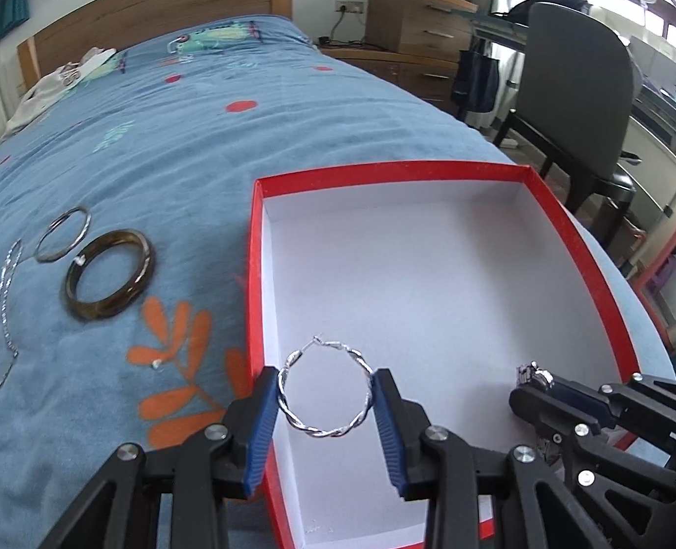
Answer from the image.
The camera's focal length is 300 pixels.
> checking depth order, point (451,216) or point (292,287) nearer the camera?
Point (292,287)
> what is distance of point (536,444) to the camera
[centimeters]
11.7 centimeters
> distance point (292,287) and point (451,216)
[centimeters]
12.6 centimeters
